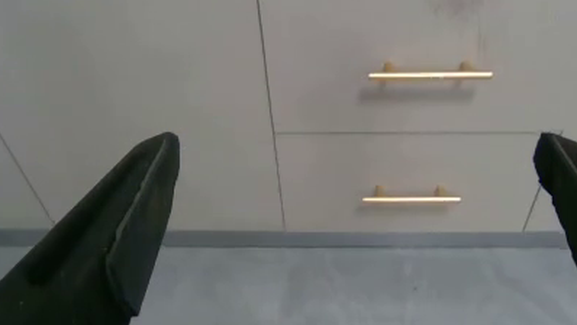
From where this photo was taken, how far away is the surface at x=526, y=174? Somewhere near 672 mm.
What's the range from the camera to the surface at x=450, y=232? It's 778 mm away.
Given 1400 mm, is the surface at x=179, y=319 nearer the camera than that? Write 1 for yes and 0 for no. 1
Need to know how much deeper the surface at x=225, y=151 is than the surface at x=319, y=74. It's 104 mm farther away.
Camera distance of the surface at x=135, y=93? The surface at x=135, y=93 sits about 613 mm away.
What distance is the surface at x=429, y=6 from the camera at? About 499 mm from the camera.
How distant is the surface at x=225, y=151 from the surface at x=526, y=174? They're about 440 mm apart.
